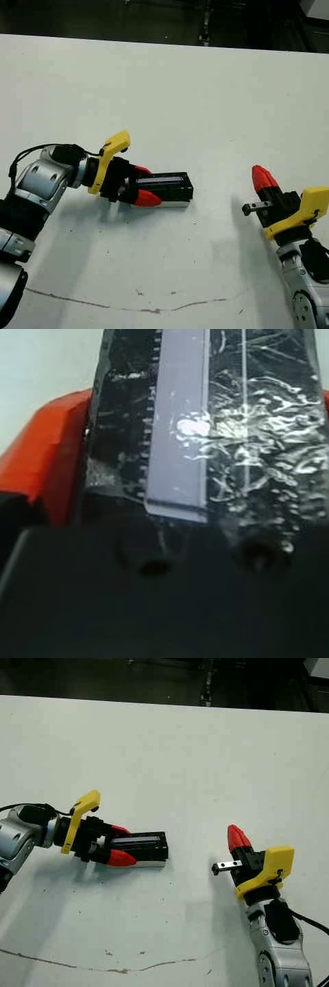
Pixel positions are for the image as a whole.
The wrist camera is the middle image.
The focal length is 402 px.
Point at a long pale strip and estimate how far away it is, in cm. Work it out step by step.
Position in the image: (181, 356)
Edges: (158, 372), (209, 373)
Span in pixels = √((209 - 158)² + (373 - 372)²) = 51 px
True span ≈ 1.4 cm
Distance = focal length · true span / span in pixels = 402 · 1.4 / 51 = 11.0 cm
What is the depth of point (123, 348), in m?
0.12
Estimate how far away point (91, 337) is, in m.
0.14
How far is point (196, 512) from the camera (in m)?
0.09
